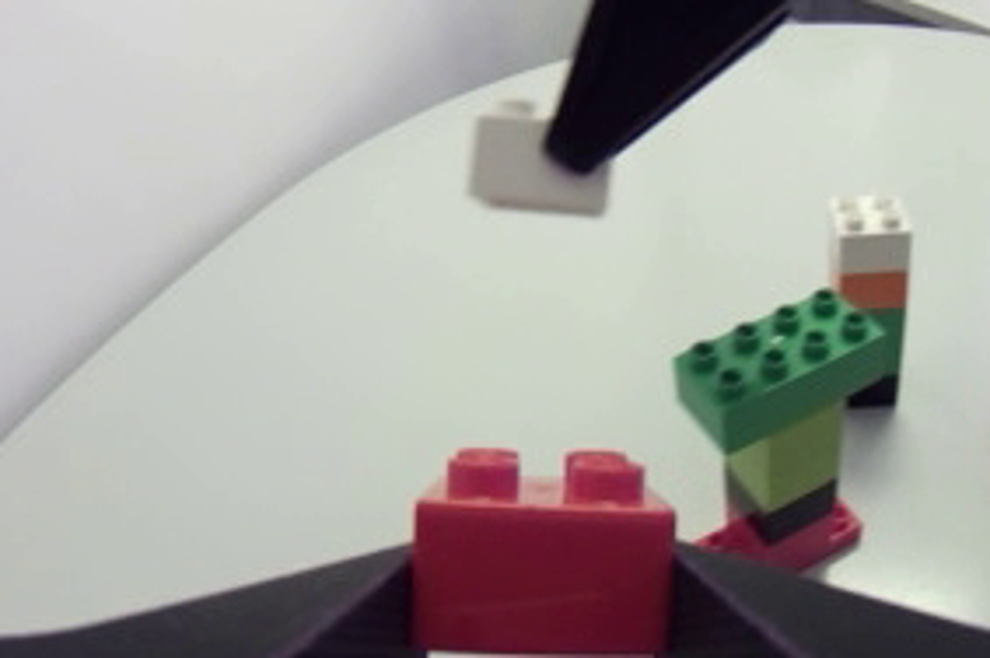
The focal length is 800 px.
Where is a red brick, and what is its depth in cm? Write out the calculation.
Position in the image: (547, 537)
Opposite edges: (414, 553), (673, 553)
Span in the image = 673 - 414 = 259 px
Physical span ~ 3.2 cm
Depth = focal length * physical span / span in the image = 800 * 3.2 / 259 = 9.9 cm
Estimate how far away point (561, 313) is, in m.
0.461
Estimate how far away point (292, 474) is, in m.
0.398
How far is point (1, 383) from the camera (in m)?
0.501
